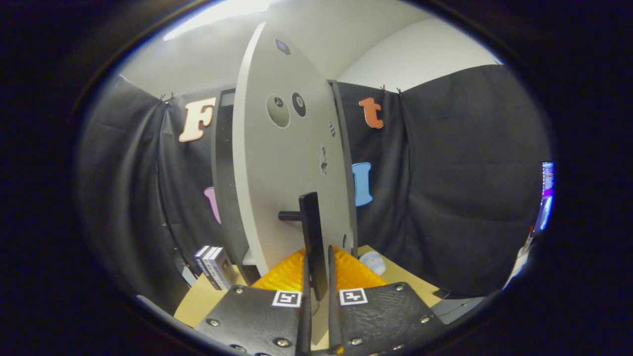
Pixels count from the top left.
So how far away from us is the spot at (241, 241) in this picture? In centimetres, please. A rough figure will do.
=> Roughly 46 cm from the viewpoint.
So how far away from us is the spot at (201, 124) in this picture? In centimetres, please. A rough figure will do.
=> Roughly 64 cm from the viewpoint.
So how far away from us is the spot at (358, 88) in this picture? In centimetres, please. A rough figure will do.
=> Roughly 95 cm from the viewpoint.
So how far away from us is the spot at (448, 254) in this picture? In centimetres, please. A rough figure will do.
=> Roughly 74 cm from the viewpoint.
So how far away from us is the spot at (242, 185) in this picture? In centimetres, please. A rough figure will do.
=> Roughly 11 cm from the viewpoint.
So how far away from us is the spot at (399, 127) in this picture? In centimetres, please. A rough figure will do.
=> Roughly 103 cm from the viewpoint.
